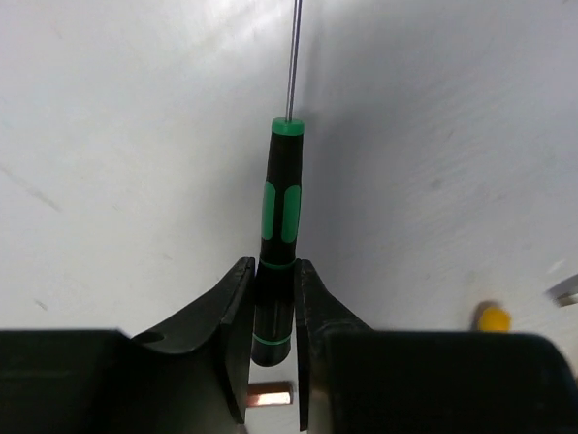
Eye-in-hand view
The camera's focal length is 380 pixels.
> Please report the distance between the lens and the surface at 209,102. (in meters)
0.138 m
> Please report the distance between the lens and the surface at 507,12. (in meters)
0.117 m
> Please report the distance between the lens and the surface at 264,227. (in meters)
0.129 m
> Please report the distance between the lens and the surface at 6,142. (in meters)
0.152 m
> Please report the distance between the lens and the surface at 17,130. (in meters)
0.149 m
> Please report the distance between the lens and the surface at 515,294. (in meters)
0.165 m
